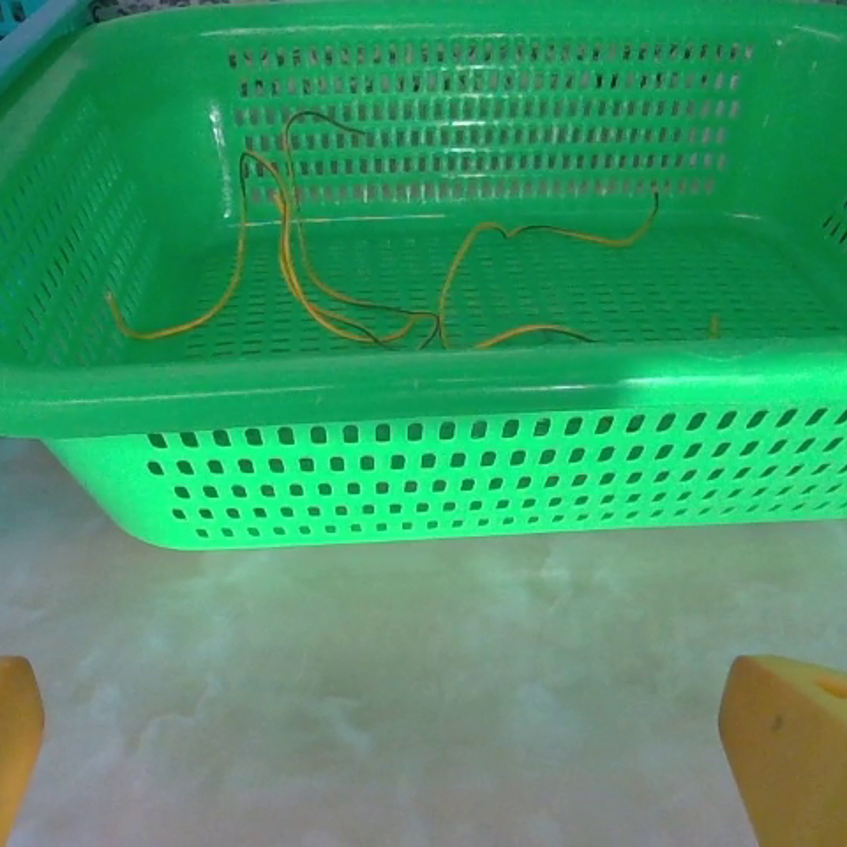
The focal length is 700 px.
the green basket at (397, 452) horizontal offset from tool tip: right 0.4 cm
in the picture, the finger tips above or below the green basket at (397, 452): below
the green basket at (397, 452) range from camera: 16.1 cm
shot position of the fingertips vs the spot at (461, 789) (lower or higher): higher
